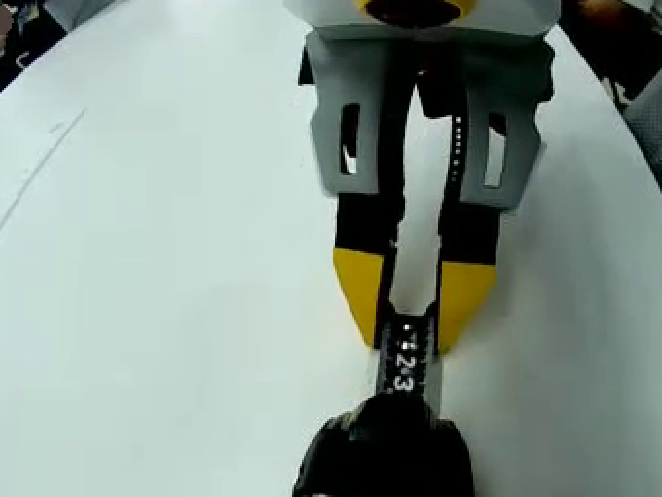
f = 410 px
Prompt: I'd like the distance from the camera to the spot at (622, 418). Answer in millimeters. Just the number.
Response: 142

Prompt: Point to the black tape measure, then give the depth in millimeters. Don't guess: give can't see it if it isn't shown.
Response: (376, 496), 77mm

